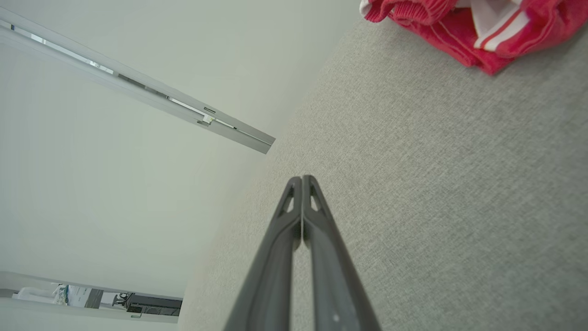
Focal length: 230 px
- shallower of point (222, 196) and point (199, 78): point (199, 78)
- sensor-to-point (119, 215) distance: 34.4 inches
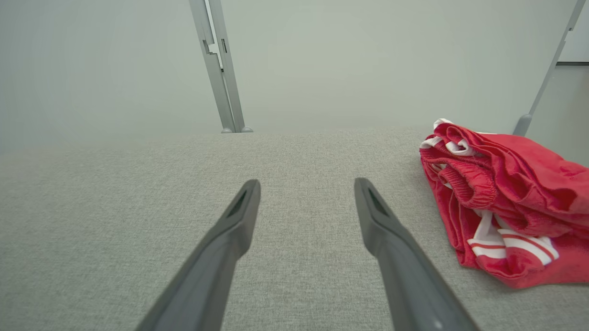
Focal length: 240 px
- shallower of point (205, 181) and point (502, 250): point (502, 250)
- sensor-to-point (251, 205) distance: 3.7 inches
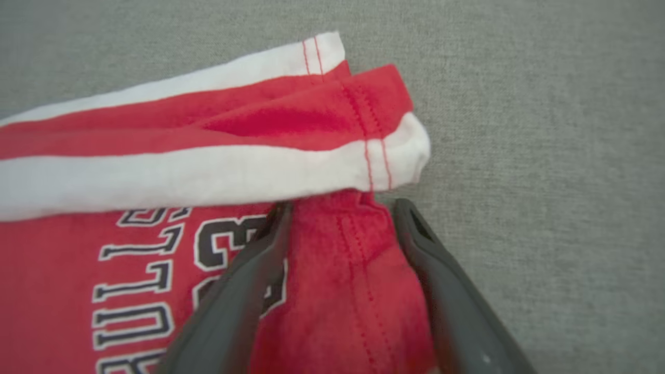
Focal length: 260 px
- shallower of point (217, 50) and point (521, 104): point (521, 104)
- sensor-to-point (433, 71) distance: 4.4 inches
